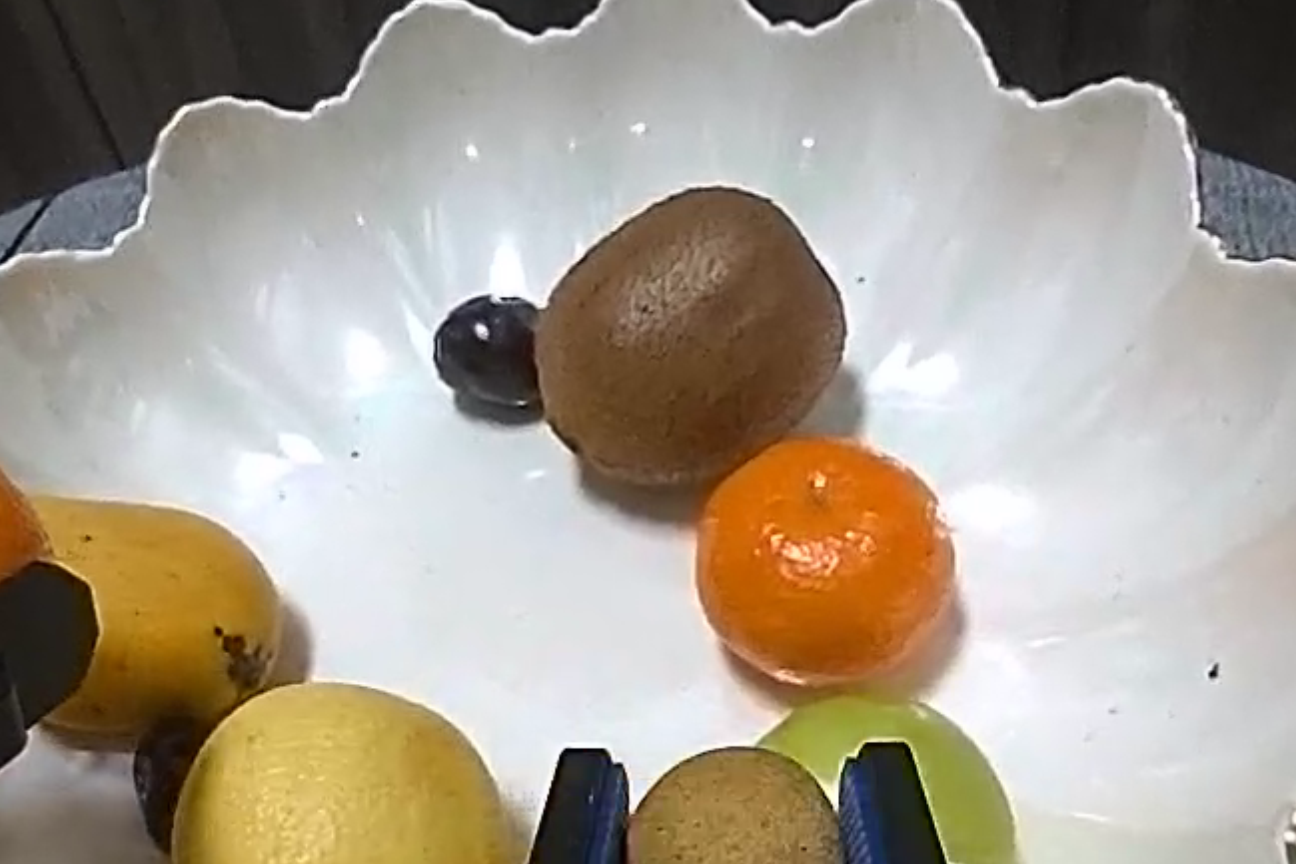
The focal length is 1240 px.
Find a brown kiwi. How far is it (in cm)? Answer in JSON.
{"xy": [697, 338], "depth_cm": 23.4}
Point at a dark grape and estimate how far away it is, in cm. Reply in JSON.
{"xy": [488, 352], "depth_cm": 27.0}
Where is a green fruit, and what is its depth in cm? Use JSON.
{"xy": [963, 787], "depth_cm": 17.2}
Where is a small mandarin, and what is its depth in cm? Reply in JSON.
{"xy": [827, 557], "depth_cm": 21.0}
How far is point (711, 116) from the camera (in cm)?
29.3
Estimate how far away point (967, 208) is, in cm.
27.0
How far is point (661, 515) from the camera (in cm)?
26.1
